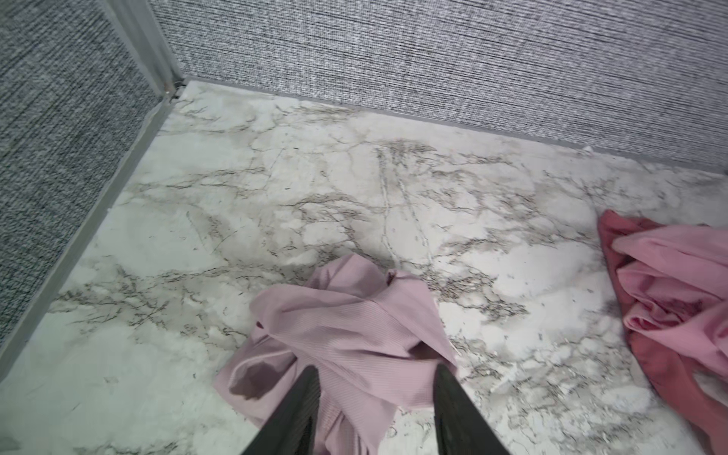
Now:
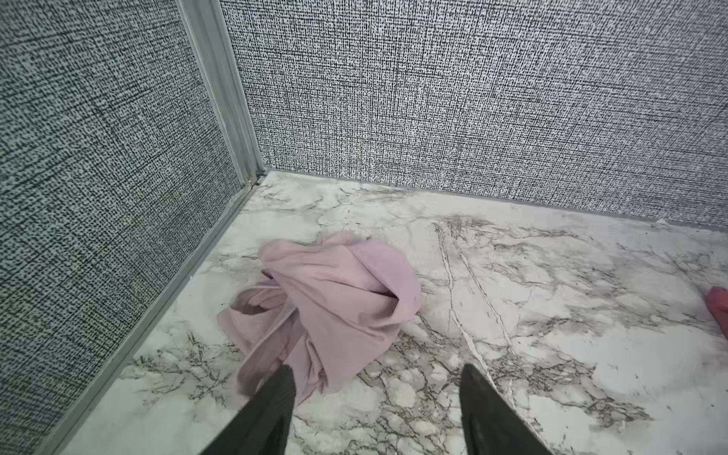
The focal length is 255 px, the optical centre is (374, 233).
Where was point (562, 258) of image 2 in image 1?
[492, 185]
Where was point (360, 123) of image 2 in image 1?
[293, 22]
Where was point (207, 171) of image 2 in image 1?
[103, 79]
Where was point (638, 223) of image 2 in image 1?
[567, 150]
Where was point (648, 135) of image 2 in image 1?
[592, 58]
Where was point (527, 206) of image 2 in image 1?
[472, 131]
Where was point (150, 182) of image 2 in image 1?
[21, 95]
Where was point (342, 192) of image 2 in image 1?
[279, 111]
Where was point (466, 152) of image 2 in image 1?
[415, 67]
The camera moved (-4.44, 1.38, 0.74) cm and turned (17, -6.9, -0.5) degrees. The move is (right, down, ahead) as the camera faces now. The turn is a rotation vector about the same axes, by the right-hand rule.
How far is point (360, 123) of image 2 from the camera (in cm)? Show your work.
In image 1: (293, 22)
Lens distortion: small, but non-square pixels can throw off triangulation
Depth ≈ 47.0 cm
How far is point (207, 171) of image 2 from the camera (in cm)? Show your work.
In image 1: (103, 79)
Lens distortion: small, but non-square pixels can throw off triangulation
Depth ≈ 44.3 cm
